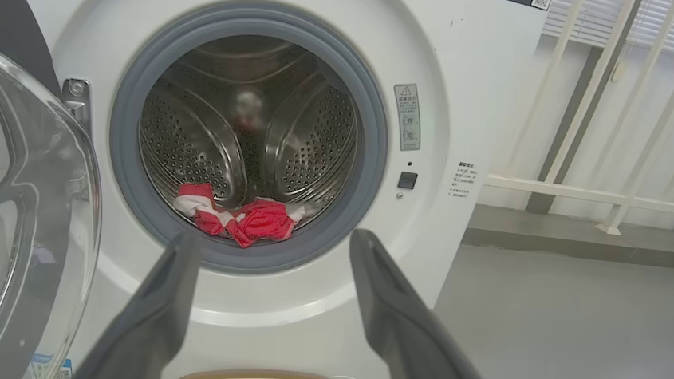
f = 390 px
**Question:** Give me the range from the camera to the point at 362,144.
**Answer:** 50.3 cm.

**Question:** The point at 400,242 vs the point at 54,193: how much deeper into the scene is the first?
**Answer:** 25.8 cm.

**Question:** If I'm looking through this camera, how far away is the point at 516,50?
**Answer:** 46.4 cm.

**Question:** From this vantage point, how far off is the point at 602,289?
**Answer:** 138.0 cm.

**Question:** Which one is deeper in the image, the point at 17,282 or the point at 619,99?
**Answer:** The point at 619,99.

